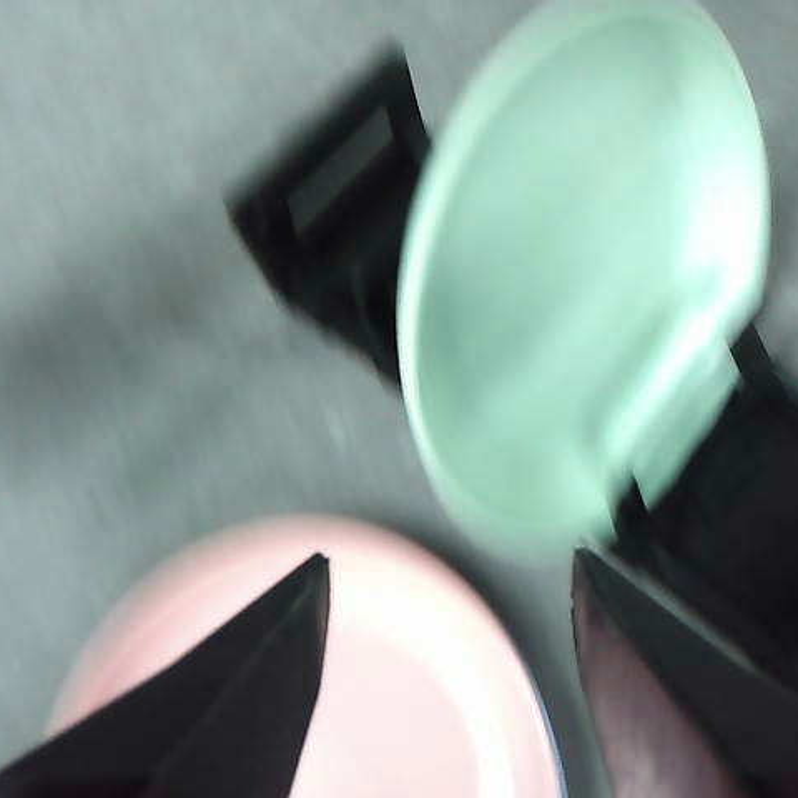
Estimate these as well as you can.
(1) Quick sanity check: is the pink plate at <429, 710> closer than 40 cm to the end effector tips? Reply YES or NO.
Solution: YES
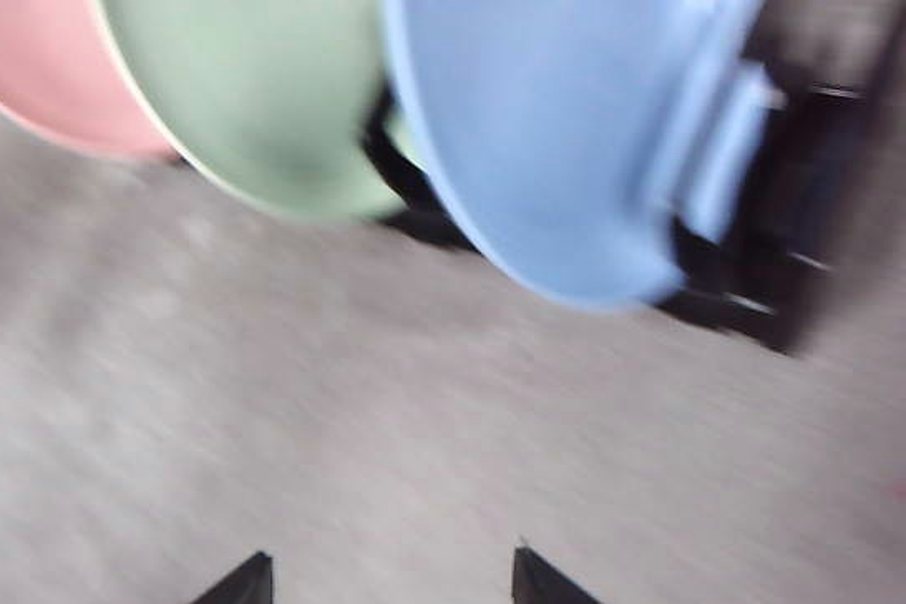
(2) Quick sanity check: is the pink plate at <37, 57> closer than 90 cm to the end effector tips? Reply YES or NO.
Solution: YES
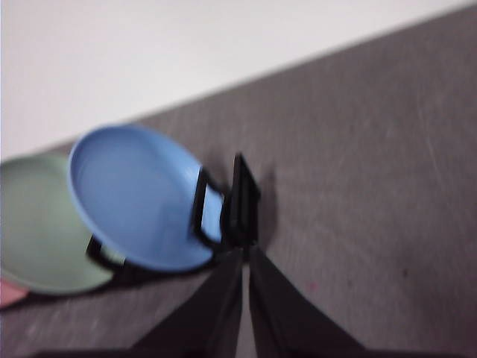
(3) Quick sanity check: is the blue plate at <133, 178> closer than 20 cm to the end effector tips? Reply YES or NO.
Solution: NO
